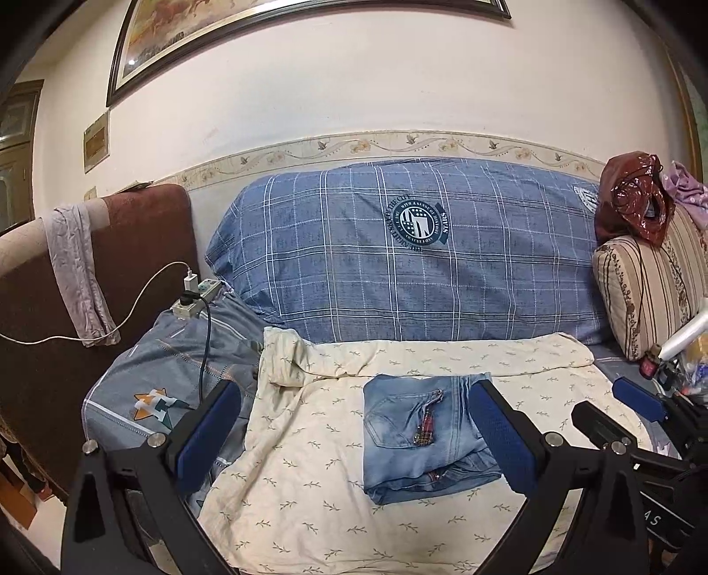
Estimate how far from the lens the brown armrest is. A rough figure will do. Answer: Roughly 682 mm from the viewpoint.
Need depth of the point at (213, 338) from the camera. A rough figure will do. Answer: Roughly 540 mm from the viewpoint.
